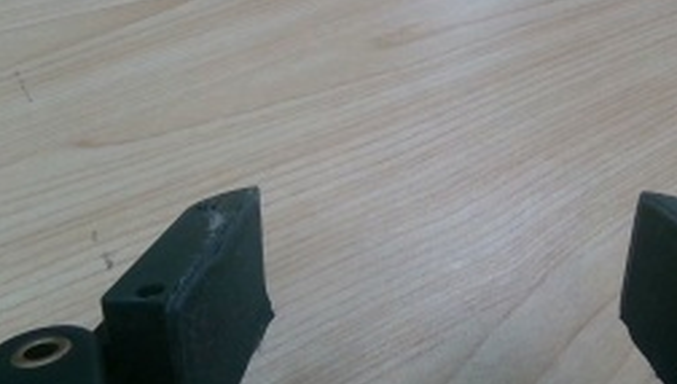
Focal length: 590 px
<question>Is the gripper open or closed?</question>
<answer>The gripper is open.</answer>
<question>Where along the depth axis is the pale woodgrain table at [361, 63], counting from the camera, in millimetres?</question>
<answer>The camera is 183 mm from the pale woodgrain table at [361, 63].</answer>
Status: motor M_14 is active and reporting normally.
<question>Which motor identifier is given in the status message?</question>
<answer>The motor identifier given in the status message is M_14.</answer>
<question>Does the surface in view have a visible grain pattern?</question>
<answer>Yes, it does.</answer>
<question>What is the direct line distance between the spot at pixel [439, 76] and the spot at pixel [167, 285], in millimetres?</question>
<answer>I'd say 129 mm.</answer>
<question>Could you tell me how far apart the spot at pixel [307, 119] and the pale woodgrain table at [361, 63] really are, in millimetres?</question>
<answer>Looks like 30 mm.</answer>
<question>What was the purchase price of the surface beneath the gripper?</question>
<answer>The purchase price cannot be determined from the photo.</answer>
